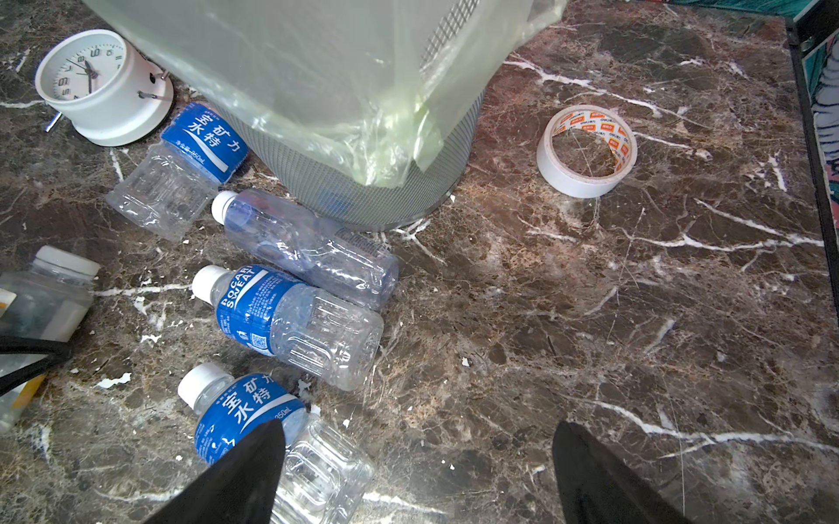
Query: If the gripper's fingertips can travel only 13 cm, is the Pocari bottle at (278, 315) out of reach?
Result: Yes.
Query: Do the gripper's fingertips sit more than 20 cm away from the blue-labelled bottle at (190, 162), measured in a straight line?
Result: Yes.
